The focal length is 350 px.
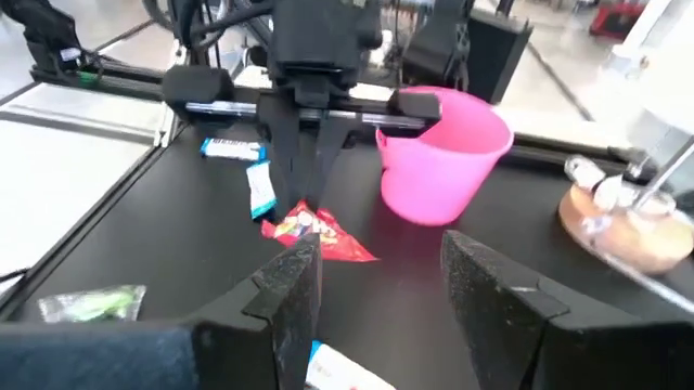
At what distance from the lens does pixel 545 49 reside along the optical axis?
3.66 metres

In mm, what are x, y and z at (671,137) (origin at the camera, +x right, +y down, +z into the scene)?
(477, -81, 508)

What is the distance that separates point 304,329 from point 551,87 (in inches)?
135.06

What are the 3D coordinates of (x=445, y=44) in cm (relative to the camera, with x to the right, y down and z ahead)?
(12.9, -19.0, 45.0)

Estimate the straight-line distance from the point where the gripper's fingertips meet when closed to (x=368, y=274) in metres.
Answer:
0.27

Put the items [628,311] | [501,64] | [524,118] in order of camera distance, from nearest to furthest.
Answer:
[628,311]
[524,118]
[501,64]

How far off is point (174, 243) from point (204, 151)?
0.17m

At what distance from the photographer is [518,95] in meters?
2.70

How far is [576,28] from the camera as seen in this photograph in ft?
14.41

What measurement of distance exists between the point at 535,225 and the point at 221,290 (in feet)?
1.26

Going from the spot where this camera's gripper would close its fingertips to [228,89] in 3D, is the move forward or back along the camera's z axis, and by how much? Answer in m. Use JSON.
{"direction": "forward", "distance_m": 0.126}

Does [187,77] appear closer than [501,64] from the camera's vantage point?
Yes

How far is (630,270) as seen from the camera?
386 mm

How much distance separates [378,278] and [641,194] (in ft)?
1.10

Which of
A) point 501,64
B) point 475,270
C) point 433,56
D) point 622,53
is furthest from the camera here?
point 622,53

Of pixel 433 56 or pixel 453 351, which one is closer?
pixel 453 351

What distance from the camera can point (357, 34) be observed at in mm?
193

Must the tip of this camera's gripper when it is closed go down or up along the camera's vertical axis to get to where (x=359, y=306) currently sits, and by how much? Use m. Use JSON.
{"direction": "down", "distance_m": 0.090}

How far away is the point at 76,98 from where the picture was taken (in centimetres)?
200.6

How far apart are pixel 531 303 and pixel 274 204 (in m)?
0.37

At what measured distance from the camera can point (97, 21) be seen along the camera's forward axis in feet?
9.84

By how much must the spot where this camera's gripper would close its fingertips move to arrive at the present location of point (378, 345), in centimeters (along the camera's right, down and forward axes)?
(2.0, 11.7, 20.3)

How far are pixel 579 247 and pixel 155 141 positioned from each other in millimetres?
578

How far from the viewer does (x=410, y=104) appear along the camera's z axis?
0.786 ft

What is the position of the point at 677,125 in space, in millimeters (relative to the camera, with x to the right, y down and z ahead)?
(310, -63, 325)

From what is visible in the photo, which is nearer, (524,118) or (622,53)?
(524,118)

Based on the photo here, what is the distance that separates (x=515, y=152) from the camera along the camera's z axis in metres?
0.55
